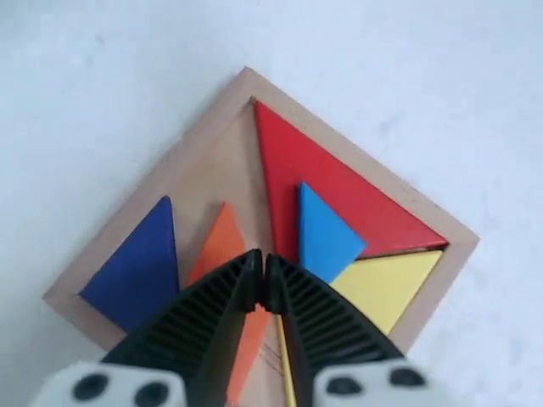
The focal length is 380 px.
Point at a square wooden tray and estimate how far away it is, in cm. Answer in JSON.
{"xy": [153, 175], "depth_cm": 15.0}
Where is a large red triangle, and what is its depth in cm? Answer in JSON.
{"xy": [339, 182], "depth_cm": 15.4}
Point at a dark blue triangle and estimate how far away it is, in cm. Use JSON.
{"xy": [136, 267], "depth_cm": 14.2}
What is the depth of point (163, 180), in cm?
15.1
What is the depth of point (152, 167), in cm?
15.4
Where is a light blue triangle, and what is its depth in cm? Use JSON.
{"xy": [322, 237], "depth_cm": 14.5}
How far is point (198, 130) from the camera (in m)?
0.155
